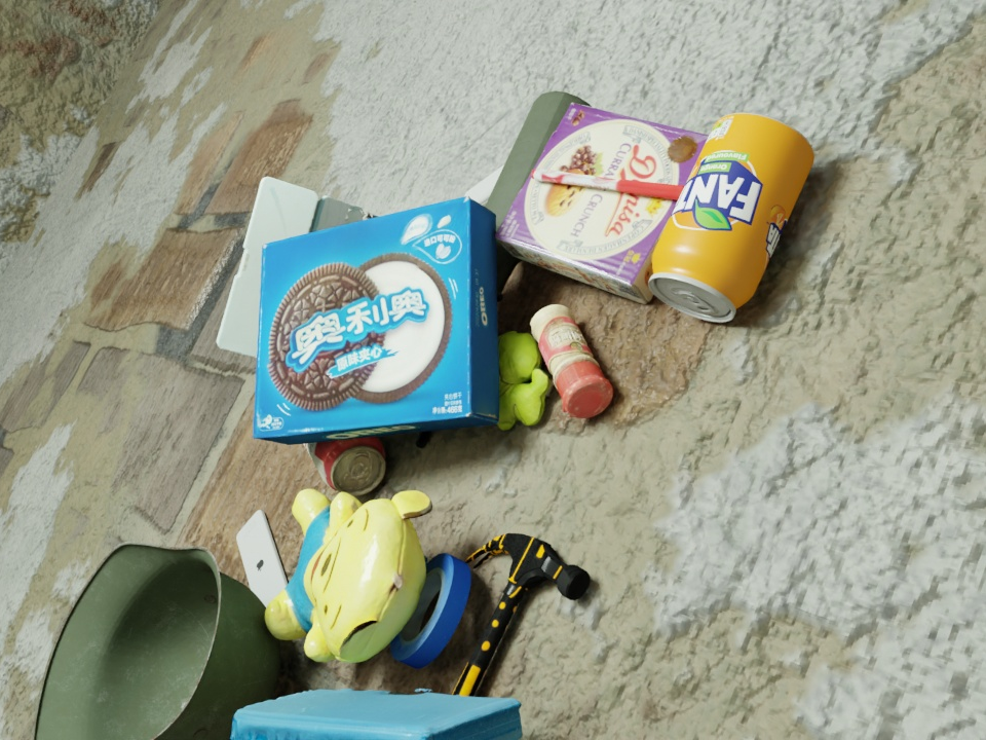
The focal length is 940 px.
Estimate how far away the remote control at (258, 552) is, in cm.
99.3
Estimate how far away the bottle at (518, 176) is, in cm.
90.2
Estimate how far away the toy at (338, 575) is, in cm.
79.6
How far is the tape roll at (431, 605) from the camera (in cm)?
75.5
